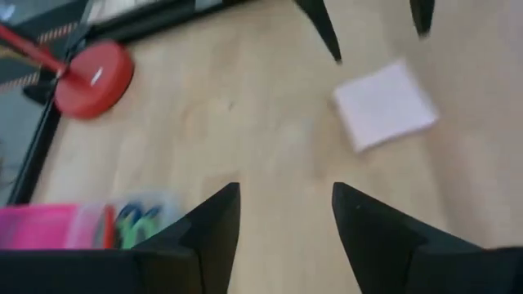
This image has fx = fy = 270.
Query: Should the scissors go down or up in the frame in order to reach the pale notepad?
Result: Up.
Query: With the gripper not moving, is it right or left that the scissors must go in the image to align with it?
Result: Right.
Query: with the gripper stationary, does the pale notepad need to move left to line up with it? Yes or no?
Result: Yes.
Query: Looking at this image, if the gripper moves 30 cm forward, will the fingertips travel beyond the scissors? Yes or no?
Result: Yes.
